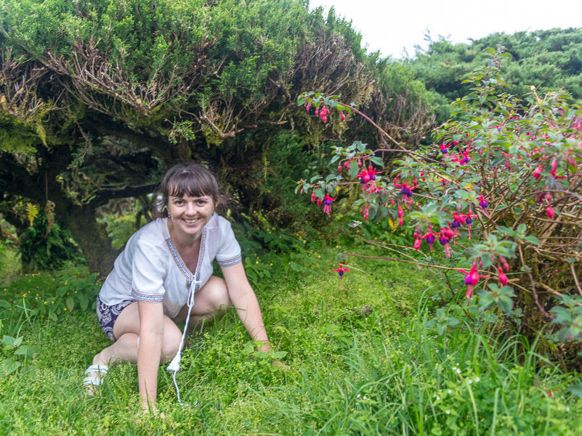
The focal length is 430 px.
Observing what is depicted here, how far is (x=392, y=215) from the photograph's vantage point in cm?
207

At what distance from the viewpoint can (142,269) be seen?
2397mm

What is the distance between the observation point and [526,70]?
202 inches

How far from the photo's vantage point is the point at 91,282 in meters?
3.51

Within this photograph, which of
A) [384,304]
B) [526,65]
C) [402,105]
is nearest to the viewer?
[384,304]

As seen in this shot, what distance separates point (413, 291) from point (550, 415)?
6.10 ft

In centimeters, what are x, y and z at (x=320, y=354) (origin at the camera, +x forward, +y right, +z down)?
(249, 17, 79)

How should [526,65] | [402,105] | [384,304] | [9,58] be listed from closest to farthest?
1. [9,58]
2. [384,304]
3. [402,105]
4. [526,65]

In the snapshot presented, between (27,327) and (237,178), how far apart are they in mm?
1927

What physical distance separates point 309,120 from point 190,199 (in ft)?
4.38

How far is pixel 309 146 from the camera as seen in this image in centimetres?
398

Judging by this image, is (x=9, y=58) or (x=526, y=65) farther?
(x=526, y=65)

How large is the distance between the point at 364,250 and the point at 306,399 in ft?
7.90

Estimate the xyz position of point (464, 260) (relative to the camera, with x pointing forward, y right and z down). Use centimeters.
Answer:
(237, 95, 23)

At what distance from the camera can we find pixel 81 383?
7.92ft

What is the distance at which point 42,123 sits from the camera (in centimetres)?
265

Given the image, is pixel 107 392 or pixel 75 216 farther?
pixel 75 216

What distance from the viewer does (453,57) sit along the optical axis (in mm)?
6208

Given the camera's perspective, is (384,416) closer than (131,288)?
Yes

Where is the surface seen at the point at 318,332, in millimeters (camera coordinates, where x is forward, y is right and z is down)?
(2733, 174, 729)

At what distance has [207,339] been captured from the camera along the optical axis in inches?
109

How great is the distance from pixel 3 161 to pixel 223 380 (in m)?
2.57

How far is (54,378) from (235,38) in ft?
7.45
